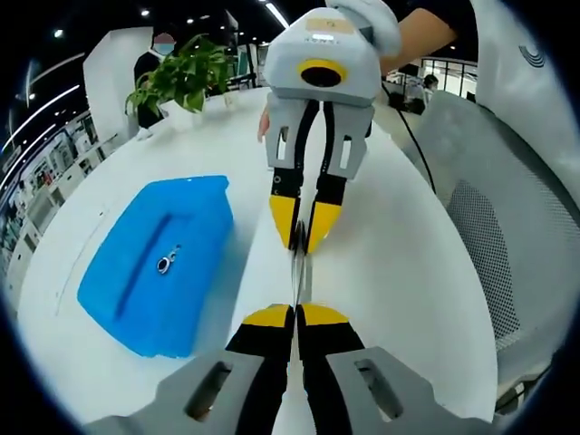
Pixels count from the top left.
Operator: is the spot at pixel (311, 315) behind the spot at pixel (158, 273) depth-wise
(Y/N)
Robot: N
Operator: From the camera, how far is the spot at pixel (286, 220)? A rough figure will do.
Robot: 0.15 meters
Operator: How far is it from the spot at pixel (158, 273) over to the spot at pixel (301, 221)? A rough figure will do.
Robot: 0.16 meters
